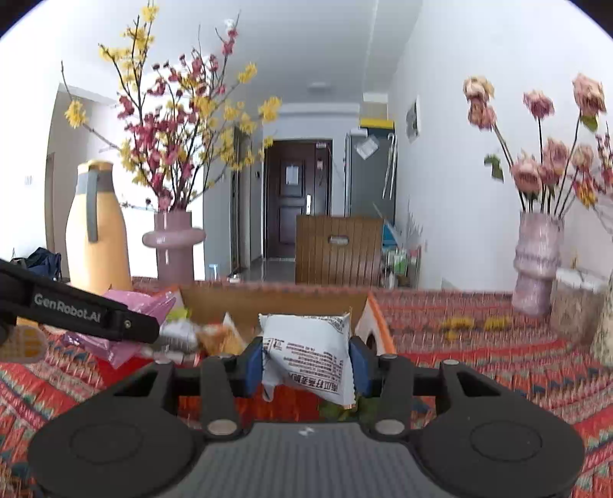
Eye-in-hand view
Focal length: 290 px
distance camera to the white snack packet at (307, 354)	13 centimetres
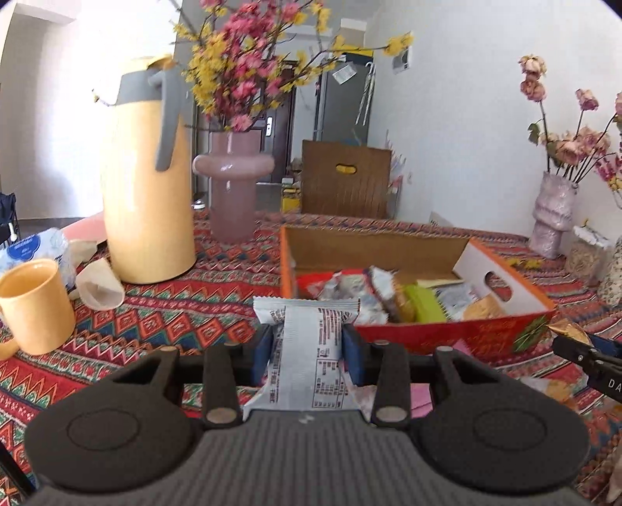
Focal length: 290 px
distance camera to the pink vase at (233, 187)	48 centimetres
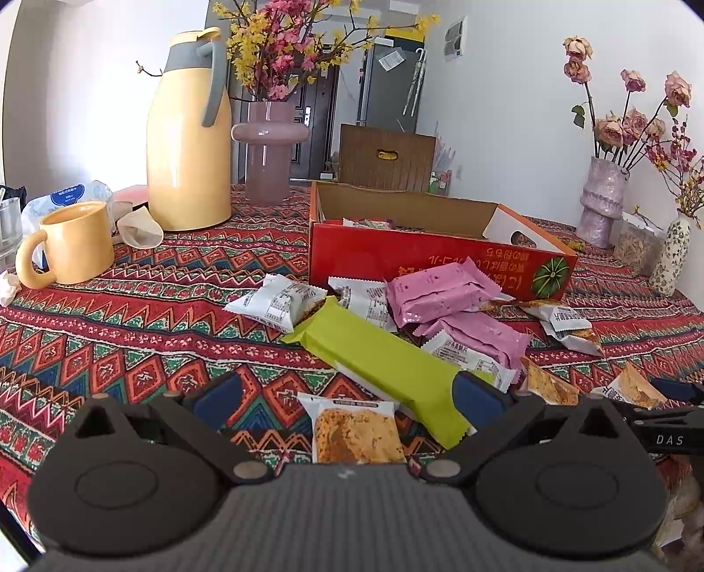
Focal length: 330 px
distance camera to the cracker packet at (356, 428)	16 centimetres
